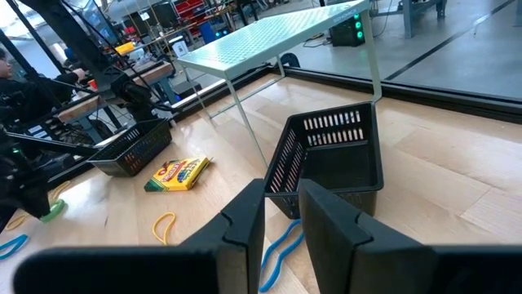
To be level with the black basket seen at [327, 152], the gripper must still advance 24.0 centimeters.
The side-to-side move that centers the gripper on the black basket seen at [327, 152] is 8.1 centimeters to the right.
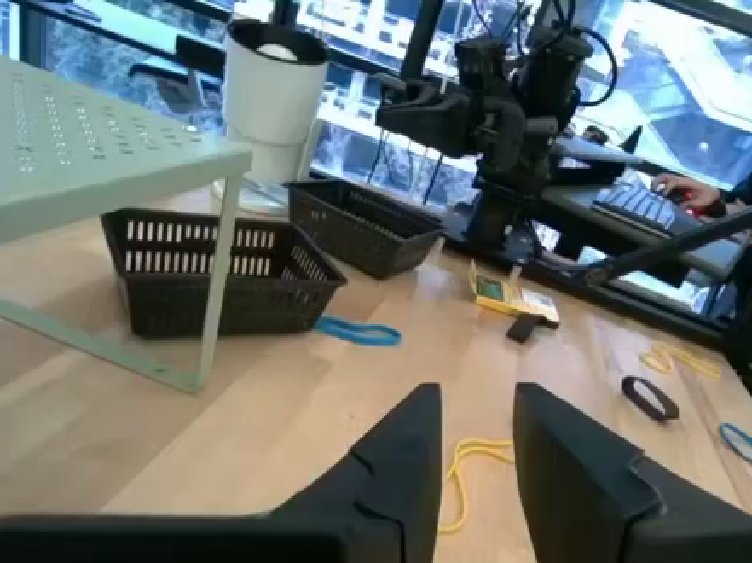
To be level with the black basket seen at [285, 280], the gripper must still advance 28.0 centimeters.
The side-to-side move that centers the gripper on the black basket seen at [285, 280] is 11.0 centimeters to the left.
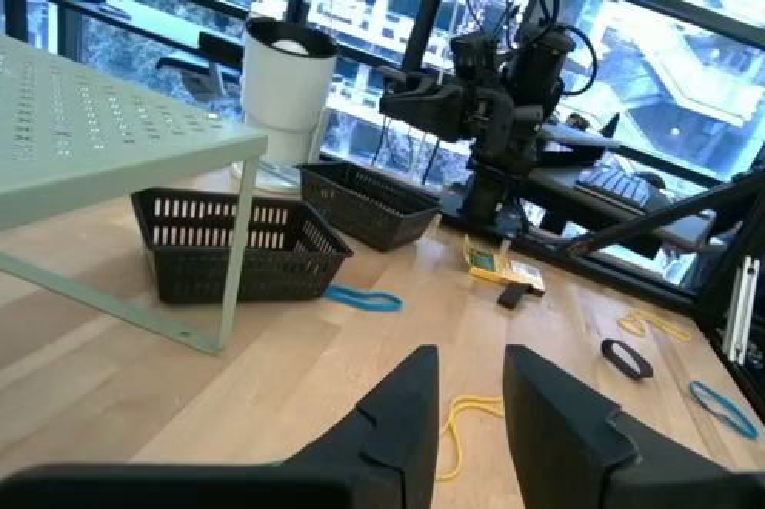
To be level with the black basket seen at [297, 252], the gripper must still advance 28.0 centimeters.
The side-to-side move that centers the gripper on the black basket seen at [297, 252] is 11.0 centimeters to the left.
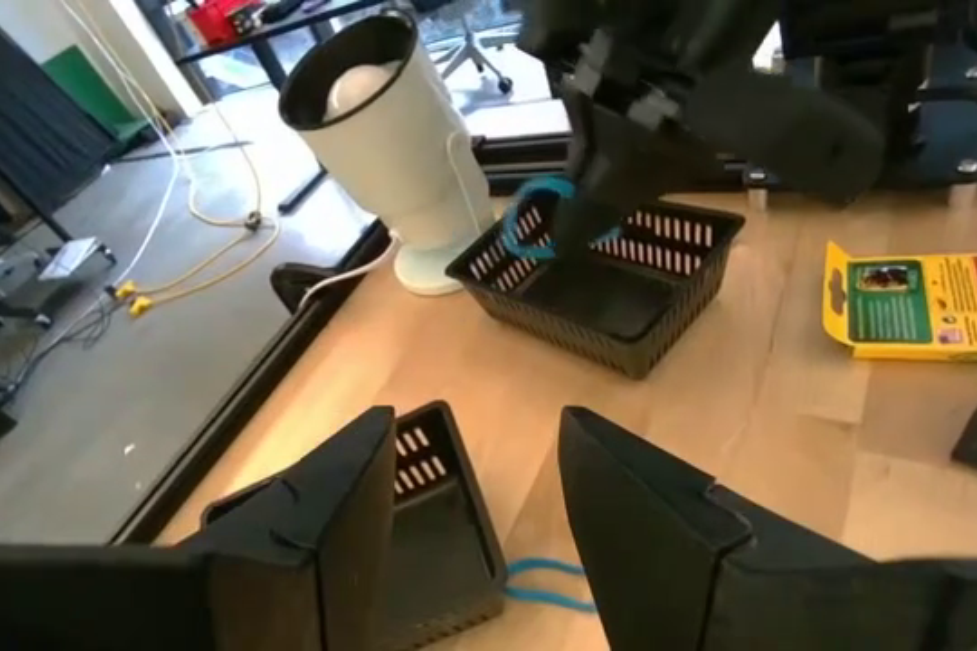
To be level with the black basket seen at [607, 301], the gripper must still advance 28.9 centimeters.
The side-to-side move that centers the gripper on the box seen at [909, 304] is 24.4 centimeters to the right.
